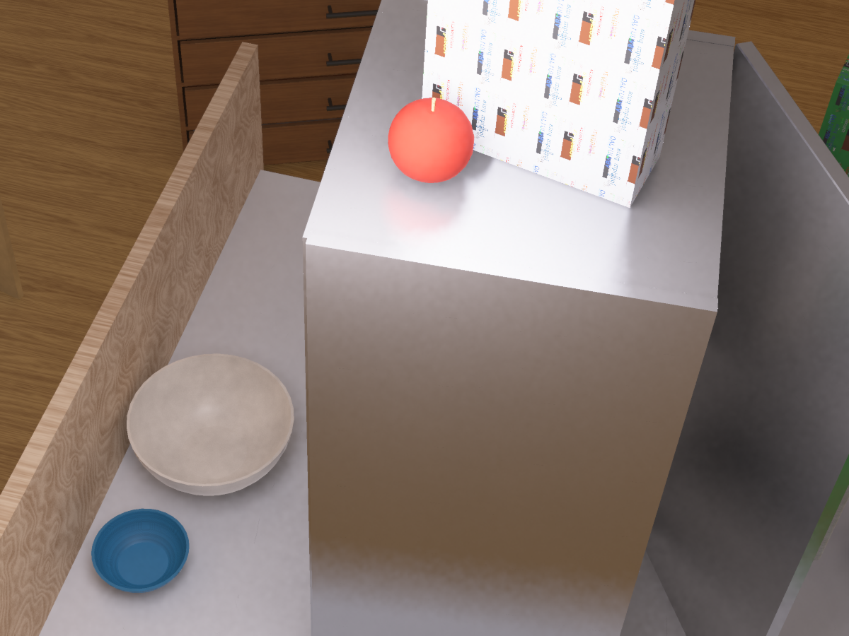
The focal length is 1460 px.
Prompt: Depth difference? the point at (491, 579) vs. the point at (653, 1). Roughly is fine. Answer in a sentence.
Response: The point at (491, 579) sits deeper in the scene than the point at (653, 1), by 0.4 meters.

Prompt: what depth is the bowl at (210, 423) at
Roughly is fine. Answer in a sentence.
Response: Seen from the camera, the bowl at (210, 423) lies at a depth of 1.7 meters.

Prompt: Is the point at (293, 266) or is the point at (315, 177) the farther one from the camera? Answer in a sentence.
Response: Out of the point at (293, 266) and the point at (315, 177), the one further from the camera is the point at (315, 177).

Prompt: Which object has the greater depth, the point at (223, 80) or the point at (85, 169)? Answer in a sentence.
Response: Of the point at (223, 80) and the point at (85, 169), the more distant from the viewpoint is the point at (85, 169).

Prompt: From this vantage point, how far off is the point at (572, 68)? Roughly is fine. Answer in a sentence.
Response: In this image, the depth of the point at (572, 68) is roughly 1.0 meters.

